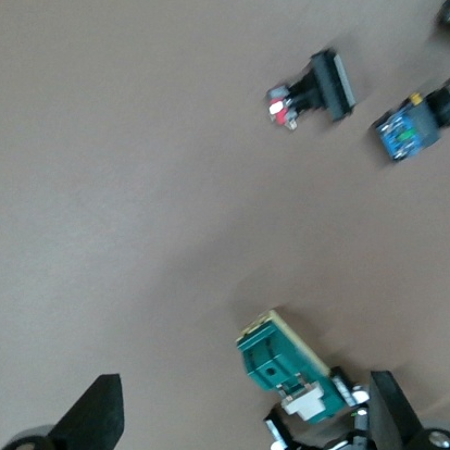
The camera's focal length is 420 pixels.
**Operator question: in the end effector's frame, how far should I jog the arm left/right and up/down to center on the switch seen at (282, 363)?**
right: 20 mm / down: 87 mm

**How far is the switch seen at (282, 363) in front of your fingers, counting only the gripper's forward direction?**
205 mm

